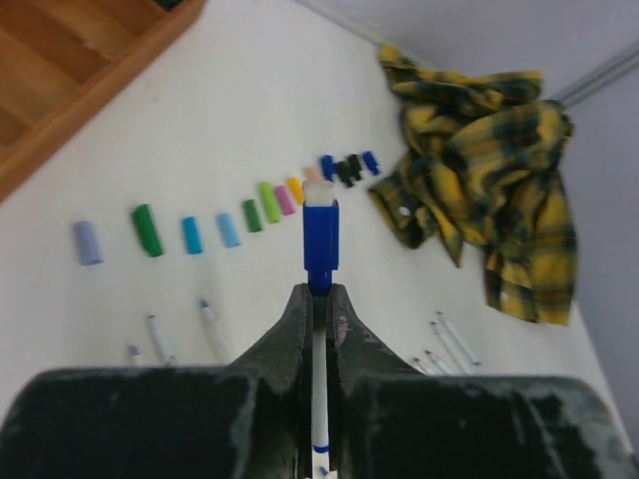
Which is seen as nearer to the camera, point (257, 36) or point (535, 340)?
point (257, 36)

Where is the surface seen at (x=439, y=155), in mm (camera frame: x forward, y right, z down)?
(555, 169, -118)

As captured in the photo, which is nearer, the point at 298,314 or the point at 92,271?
the point at 298,314

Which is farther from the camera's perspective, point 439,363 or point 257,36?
point 257,36

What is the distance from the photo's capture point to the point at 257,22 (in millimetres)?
499

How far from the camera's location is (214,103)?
40.5 cm

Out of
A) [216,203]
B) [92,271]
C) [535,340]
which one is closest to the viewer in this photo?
[92,271]

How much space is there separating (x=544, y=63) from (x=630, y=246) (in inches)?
15.53

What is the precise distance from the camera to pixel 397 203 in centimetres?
50.2

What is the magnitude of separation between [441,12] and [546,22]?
0.21 metres

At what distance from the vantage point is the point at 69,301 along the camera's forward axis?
0.865 ft

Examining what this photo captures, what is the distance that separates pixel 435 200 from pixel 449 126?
4.52 inches

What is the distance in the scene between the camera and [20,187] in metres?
0.27

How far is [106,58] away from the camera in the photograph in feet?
0.98

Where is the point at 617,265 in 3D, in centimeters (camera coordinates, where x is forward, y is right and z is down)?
(76.2, 58.6, 5.1)

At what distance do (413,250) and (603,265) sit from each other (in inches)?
20.83

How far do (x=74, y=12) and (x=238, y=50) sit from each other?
0.17 metres

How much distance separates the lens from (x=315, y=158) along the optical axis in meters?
0.46

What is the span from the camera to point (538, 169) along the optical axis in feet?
1.94

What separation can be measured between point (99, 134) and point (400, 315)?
0.34 metres

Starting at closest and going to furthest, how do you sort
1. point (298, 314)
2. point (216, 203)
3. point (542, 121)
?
point (298, 314)
point (216, 203)
point (542, 121)

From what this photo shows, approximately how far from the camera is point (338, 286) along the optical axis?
13.7 centimetres

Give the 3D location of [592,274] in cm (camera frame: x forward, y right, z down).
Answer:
(79.5, 55.9, 7.2)
